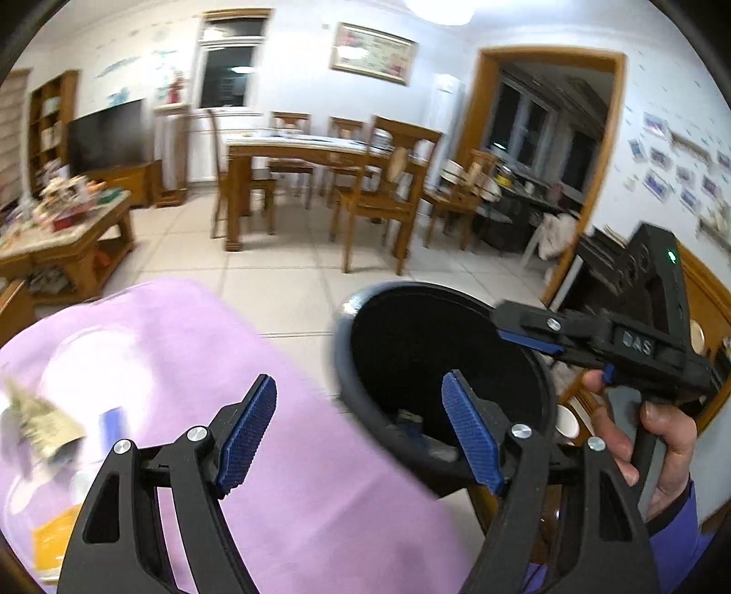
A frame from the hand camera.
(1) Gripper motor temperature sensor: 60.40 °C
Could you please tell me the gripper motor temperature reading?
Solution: The gripper motor temperature reading is 60.40 °C.
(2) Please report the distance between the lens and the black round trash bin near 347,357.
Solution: 251 millimetres
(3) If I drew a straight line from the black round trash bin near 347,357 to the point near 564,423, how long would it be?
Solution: 505 millimetres
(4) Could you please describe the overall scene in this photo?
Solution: The photo shows a bright home interior with a pinkish-purple surface in the foreground and a dark round container beside it. Behind them are a wooden dining table with chairs, a television and a tiled floor. A person's hand holds a black gripping device on the right, and black gripper fingers with blue pads reach in from the bottom.
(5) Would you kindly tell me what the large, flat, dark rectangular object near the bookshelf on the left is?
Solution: It appears to be a television.
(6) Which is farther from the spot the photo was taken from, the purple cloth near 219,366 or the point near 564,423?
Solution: the point near 564,423
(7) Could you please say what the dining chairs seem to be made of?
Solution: They seem to be made of wood.
